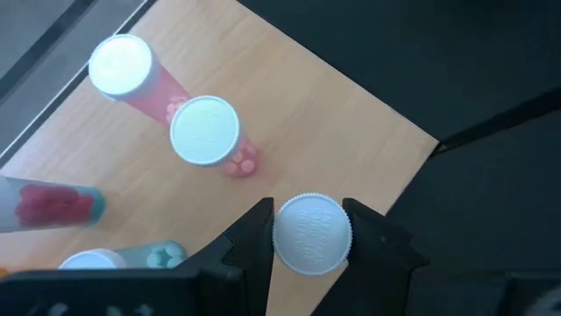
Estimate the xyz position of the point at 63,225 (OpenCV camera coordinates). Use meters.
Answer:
(-0.111, 0.033, 0.143)

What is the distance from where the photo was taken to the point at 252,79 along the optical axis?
17.2cm

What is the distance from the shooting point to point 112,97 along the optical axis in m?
0.111

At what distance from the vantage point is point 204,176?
16.3cm

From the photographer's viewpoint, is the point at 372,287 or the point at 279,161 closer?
the point at 372,287

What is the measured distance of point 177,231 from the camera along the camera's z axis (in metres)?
0.159

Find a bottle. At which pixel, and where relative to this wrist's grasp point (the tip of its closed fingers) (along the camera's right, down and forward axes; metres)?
(312, 233), offset (-0.001, 0.004, -0.018)

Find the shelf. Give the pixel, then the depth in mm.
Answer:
[351,131], 163 mm

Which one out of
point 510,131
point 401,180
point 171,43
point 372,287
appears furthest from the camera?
point 510,131

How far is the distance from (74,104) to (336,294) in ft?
0.631

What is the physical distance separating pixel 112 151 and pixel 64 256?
6.5cm

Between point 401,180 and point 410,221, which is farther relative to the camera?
point 410,221

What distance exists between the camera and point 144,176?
16.5 centimetres

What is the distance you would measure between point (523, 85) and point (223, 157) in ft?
0.744

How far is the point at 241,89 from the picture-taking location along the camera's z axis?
6.73 inches

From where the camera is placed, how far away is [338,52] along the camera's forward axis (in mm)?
185

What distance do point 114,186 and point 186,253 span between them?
0.059 meters

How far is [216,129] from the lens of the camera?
0.103 metres

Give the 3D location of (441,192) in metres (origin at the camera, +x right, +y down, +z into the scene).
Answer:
(0.110, 0.022, 0.195)
